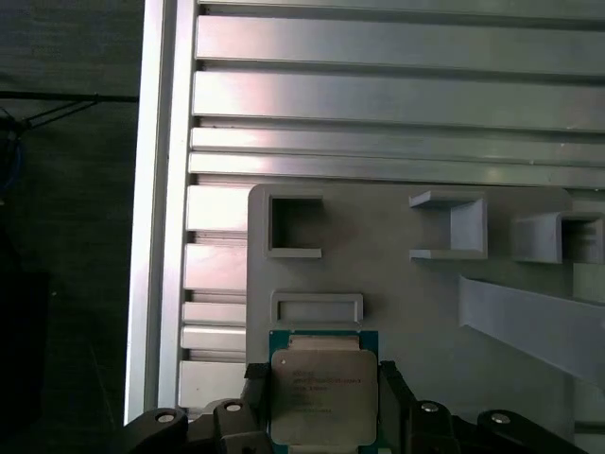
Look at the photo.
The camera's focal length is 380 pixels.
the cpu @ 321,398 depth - 150 mm
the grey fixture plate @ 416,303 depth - 248 mm
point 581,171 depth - 257 mm
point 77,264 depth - 1106 mm
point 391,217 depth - 250 mm
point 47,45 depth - 1153 mm
